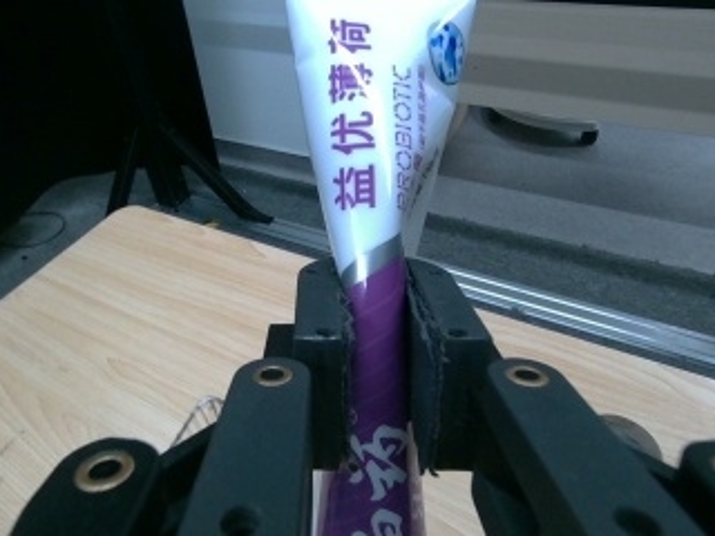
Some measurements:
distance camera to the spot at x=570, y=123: 1.73 m
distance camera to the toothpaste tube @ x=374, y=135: 0.09 m
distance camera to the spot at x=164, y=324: 0.43 m
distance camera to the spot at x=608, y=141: 1.77 m
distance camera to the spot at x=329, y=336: 0.08 m
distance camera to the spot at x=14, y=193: 1.37 m
